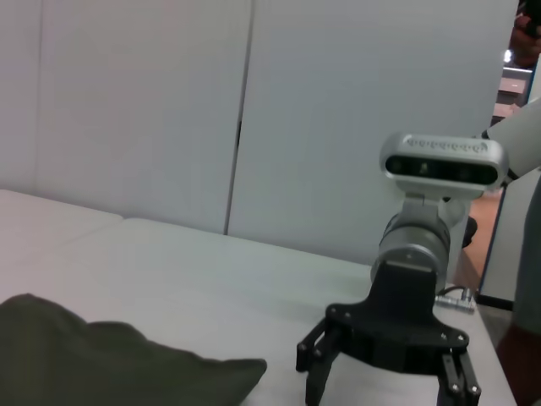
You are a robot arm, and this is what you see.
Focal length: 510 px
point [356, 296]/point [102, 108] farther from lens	Point [102, 108].
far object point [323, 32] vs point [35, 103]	Point [35, 103].
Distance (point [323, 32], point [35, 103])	20.6 in.
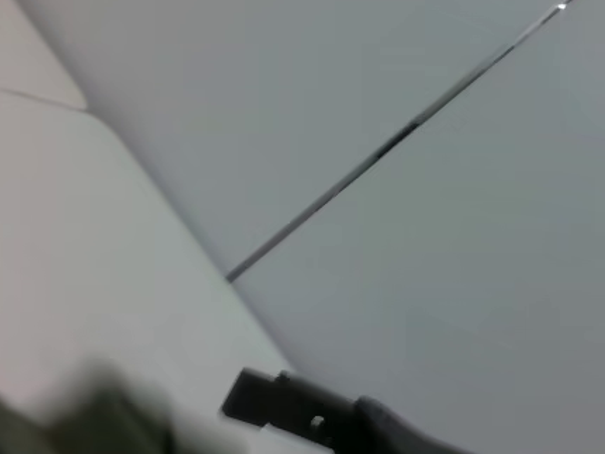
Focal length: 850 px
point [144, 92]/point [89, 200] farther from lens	Point [144, 92].
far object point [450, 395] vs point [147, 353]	Point [450, 395].
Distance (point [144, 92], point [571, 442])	17.4 in.
